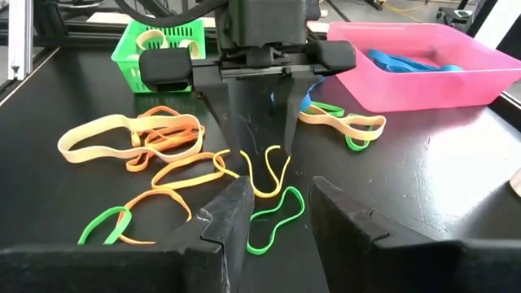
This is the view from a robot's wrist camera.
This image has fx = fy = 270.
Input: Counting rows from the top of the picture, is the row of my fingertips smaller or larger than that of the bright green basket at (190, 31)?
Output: Larger
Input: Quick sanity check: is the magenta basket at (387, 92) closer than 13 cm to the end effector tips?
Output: No
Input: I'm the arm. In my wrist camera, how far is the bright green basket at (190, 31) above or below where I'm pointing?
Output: Up: 7.8 cm
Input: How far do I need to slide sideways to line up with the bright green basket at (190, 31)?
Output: Left: 12.7 cm
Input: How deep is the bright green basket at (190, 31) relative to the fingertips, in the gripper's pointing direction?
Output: Approximately 38.7 cm
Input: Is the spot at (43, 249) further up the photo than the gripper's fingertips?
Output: No
